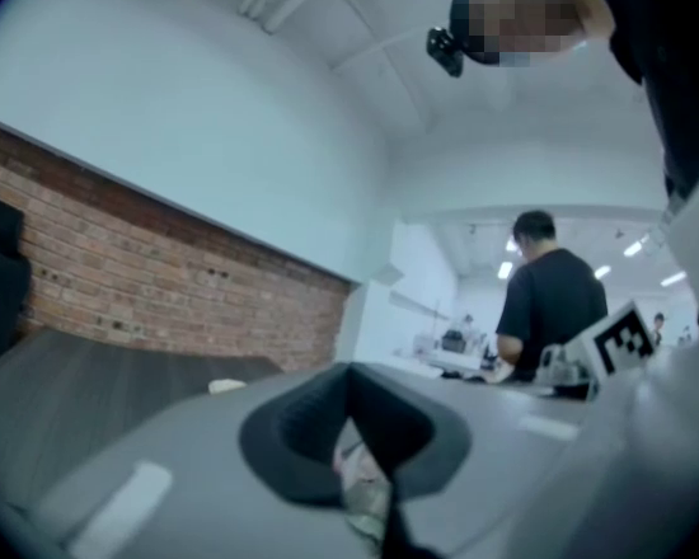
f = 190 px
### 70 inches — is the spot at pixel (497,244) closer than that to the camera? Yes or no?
No.

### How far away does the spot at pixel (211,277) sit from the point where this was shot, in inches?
About 32.5 inches.

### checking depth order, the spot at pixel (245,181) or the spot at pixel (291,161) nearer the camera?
The spot at pixel (245,181).

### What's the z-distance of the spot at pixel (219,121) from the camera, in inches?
About 24.5 inches.

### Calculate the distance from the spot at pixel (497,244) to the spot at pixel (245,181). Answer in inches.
About 181.8 inches.

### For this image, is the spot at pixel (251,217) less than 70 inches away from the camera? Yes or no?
Yes.

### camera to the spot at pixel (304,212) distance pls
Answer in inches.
About 42.8 inches.

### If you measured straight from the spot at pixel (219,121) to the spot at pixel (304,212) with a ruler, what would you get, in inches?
About 26.3 inches.

